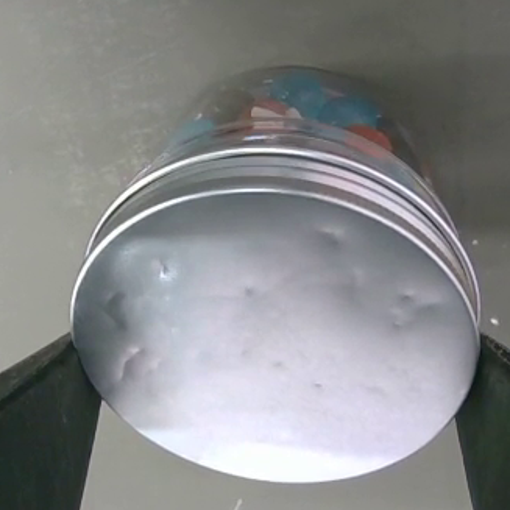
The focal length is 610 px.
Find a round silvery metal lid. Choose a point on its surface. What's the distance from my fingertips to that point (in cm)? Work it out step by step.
Where the fingertips would meet: at (279, 348), depth ≈ 14.9 cm
Round silvery metal lid: at (279, 337), depth ≈ 11.6 cm
Forward = object depth - fingertip depth = 11.6 - 14.9 = -3.3 cm
Right of the fingertips ≈ 0.1 cm
Down from the fingertips ≈ -0.7 cm
Total distance = sqrt(forward^2 + right^2 + down^2) = sqrt((-3.3)^2 + 0.1^2 + (-0.7)^2) = 3.4 cm
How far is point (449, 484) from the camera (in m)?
0.235
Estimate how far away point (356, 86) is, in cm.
16.3
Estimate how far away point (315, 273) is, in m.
0.109
